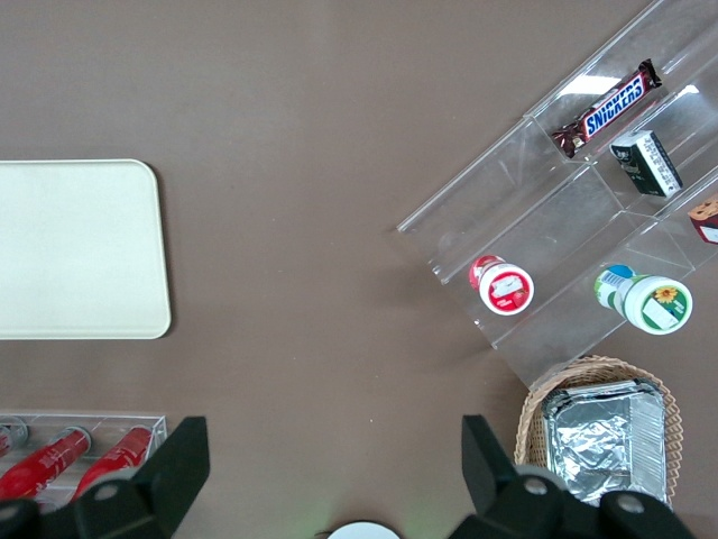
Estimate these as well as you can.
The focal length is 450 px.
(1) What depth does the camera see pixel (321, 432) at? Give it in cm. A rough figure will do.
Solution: 69 centimeters
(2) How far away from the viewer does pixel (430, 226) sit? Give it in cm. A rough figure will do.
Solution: 61 centimeters
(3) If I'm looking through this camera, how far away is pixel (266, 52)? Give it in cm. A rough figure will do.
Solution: 57 centimeters
